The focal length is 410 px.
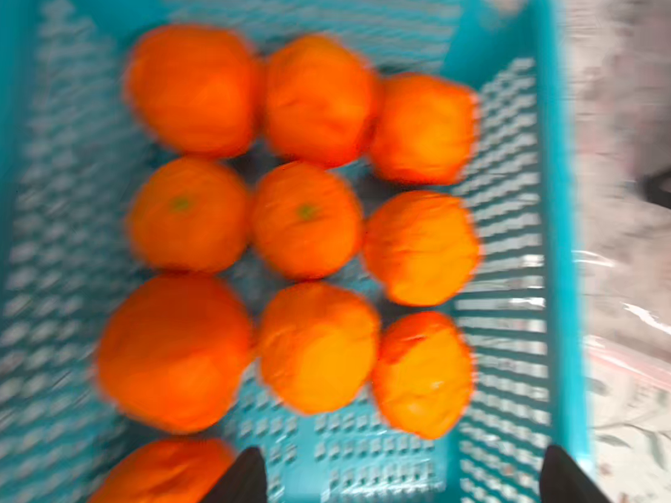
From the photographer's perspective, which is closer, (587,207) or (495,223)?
(495,223)

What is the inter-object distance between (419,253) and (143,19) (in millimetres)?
206

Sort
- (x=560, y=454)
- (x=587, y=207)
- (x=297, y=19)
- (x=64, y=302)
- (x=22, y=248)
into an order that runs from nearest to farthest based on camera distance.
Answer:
(x=560, y=454) < (x=22, y=248) < (x=64, y=302) < (x=297, y=19) < (x=587, y=207)

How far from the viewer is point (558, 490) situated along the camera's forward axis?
79 mm

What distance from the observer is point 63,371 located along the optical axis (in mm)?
221

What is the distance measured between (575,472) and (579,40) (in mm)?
356

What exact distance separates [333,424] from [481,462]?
0.096 metres

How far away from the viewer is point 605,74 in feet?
1.024

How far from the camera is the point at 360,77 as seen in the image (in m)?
0.228

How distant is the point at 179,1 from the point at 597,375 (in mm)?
362

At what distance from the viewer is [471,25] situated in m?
0.234

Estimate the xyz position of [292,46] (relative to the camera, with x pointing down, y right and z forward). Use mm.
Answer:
(-107, -22, 229)

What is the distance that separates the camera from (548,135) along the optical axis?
0.635 ft

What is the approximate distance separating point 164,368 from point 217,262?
57 mm

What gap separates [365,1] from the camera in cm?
23.0

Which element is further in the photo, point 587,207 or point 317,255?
point 587,207

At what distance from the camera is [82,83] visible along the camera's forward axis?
0.231 meters

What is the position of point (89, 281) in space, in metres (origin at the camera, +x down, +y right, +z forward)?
(0.014, -0.126, 0.240)

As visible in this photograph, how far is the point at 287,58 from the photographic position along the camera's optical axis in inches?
8.96

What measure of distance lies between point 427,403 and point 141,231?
0.173m

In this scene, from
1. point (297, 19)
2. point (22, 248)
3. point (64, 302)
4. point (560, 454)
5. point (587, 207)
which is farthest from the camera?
point (587, 207)

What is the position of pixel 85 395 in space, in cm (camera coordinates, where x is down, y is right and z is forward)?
(6.8, -12.4, 23.5)
